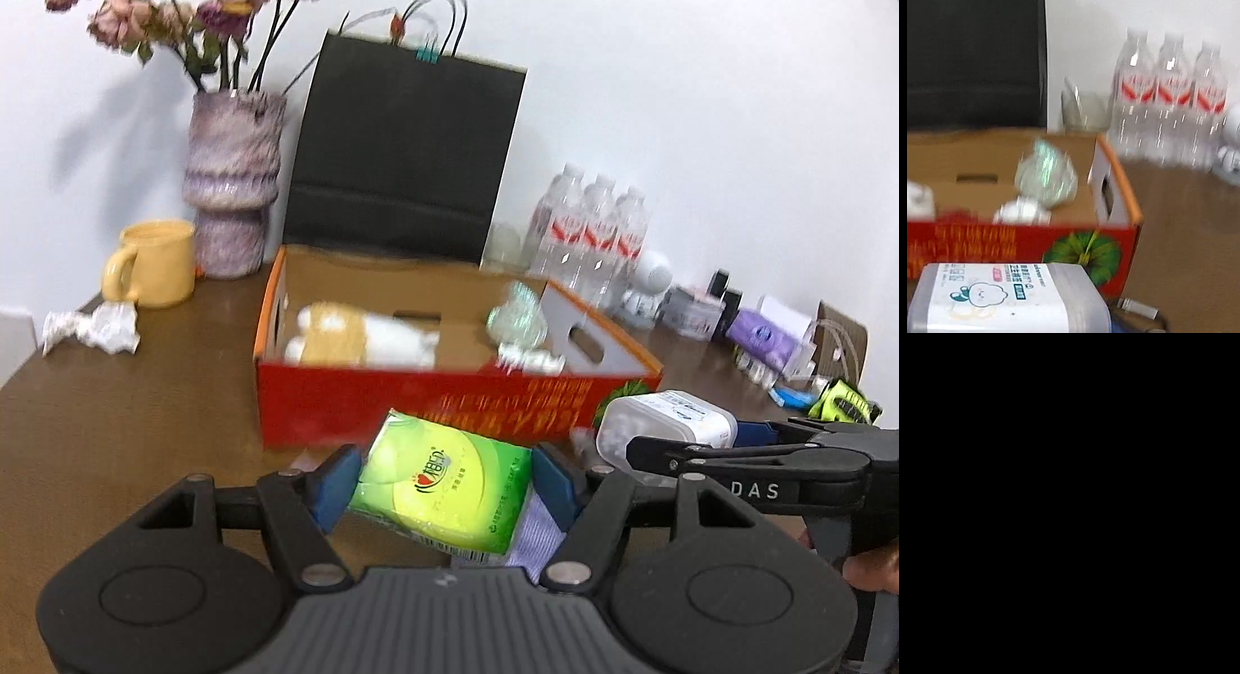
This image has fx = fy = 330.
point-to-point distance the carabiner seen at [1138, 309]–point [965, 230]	14.6 cm
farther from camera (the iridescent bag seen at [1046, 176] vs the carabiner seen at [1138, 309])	the iridescent bag
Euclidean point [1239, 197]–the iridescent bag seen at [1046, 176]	32.2 cm
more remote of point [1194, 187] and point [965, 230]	point [1194, 187]
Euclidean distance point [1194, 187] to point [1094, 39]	29.2 cm
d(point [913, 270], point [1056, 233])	12.2 cm
